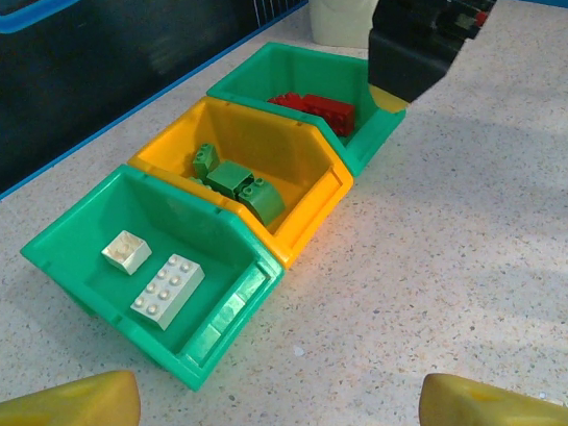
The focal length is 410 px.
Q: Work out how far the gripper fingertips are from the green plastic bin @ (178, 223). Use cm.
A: Looks like 30.9 centimeters.
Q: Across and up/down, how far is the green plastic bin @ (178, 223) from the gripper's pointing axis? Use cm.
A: Go 9.5 centimeters left and 8.2 centimeters down.
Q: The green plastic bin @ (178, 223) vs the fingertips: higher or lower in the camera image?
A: In the camera image, the green plastic bin @ (178, 223) appears higher than the fingertips.
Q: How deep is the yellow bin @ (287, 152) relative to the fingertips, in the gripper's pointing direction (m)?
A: Approximately 0.341 meters.
